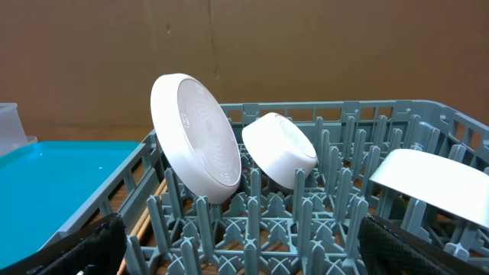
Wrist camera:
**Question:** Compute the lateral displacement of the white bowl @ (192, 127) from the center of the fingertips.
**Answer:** 58 millimetres left

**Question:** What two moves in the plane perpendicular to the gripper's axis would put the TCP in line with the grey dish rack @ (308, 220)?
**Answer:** 65 millimetres right, 108 millimetres down

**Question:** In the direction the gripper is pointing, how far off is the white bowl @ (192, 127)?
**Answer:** 192 millimetres

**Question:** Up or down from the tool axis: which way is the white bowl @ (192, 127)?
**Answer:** down

